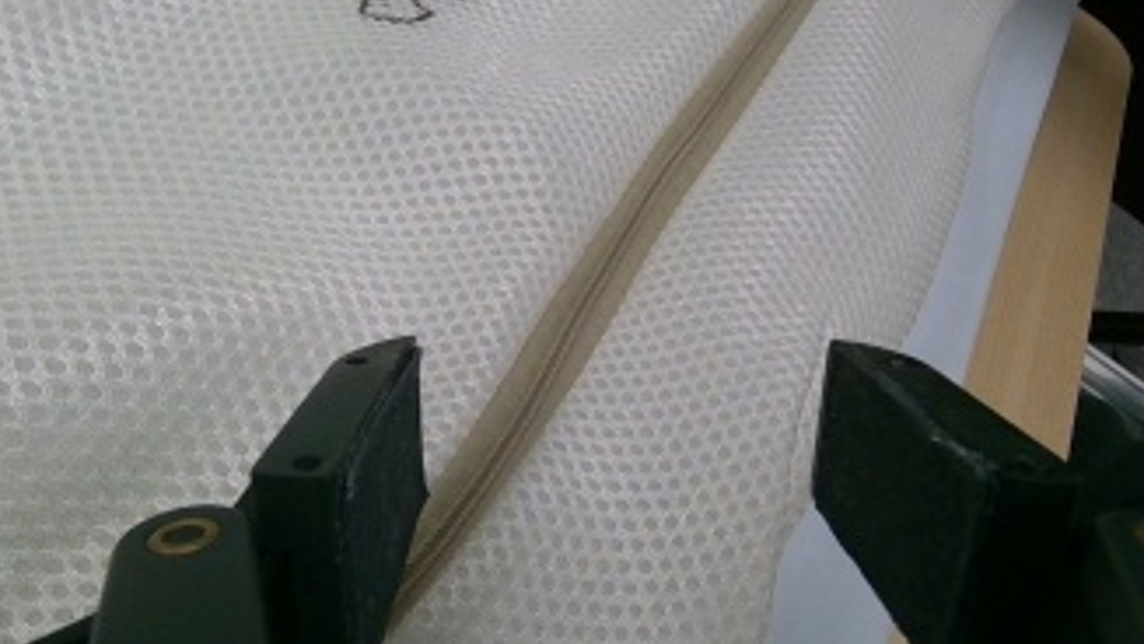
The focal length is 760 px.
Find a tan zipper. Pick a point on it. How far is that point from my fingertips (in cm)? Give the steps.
Where the fingertips would meet: at (614, 428), depth ≈ 11.2 cm
Tan zipper: at (568, 330), depth ≈ 16.5 cm
Ahead = object depth - fingertip depth = 16.5 - 11.2 = 5.3 cm
Right of the fingertips ≈ -0.5 cm
Down from the fingertips ≈ -1.8 cm
Distance = sqrt(ahead^2 + right^2 + down^2) = sqrt(5.3^2 + (-0.5)^2 + (-1.8)^2) = 5.6 cm
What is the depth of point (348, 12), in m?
0.190
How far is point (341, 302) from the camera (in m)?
0.155
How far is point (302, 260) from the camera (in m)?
0.157
